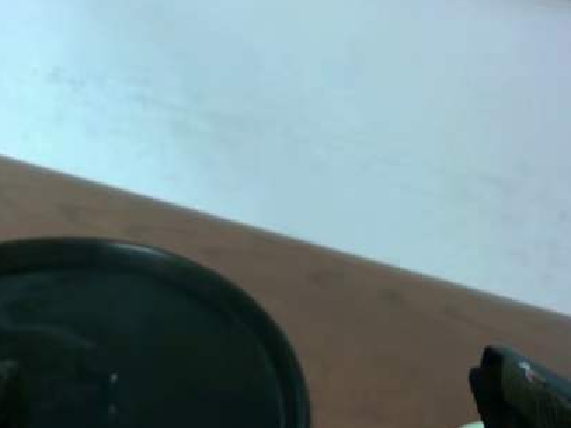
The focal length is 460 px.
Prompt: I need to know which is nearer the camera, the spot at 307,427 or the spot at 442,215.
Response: spot at 307,427

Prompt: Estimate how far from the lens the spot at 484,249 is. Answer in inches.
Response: 24.6

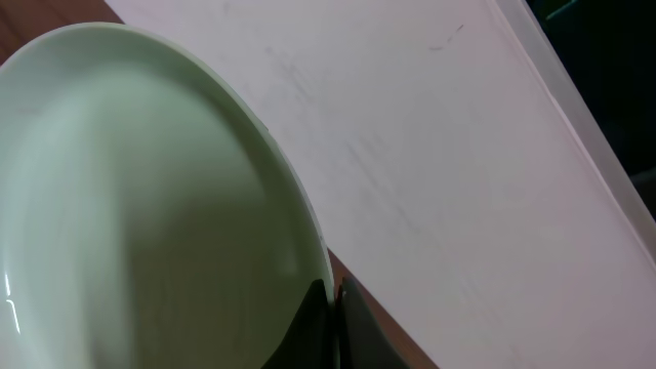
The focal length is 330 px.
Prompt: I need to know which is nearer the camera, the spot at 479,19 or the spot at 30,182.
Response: spot at 30,182

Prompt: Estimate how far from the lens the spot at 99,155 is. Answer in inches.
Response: 4.7

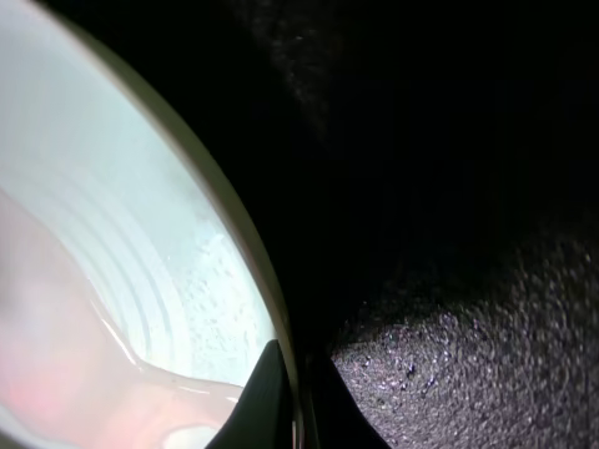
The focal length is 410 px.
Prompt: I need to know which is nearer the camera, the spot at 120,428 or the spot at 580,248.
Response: spot at 580,248

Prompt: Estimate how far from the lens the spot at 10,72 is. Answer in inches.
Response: 3.6

